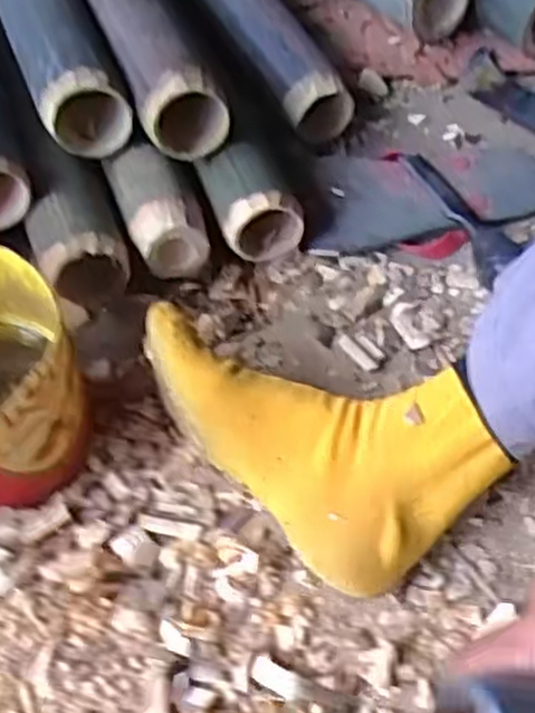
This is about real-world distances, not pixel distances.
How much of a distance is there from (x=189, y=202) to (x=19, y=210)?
115mm

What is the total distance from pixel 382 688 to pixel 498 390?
179mm

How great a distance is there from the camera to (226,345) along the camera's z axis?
0.607 metres

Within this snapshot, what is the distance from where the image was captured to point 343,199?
673 millimetres

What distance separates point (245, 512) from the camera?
0.530 m

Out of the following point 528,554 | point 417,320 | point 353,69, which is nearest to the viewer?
point 528,554

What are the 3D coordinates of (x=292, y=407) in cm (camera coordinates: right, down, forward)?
(1.5, 3.1, 49.3)

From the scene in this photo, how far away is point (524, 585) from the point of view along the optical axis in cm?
48.5

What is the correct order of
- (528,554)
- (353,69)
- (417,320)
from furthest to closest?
(353,69) > (417,320) > (528,554)

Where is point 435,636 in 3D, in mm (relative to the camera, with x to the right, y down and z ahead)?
(97, 163, 468)

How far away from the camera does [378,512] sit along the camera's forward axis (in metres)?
0.461

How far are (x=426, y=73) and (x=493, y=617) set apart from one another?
51.8 cm

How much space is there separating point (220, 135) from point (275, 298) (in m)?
0.123

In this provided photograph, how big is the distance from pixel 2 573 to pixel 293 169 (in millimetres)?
376

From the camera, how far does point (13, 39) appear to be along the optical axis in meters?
0.677

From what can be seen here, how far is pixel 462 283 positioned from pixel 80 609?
357 millimetres

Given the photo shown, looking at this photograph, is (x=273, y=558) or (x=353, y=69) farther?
(x=353, y=69)

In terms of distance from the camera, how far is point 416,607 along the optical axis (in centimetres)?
47.9

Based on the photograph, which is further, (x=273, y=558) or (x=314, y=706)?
(x=273, y=558)

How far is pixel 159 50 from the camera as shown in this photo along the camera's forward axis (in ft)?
2.030

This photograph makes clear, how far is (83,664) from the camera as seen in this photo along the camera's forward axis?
1.546 feet

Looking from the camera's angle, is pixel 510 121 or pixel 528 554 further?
pixel 510 121

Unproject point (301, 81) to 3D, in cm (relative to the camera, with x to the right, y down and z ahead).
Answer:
(2.9, -22.0, 70.6)
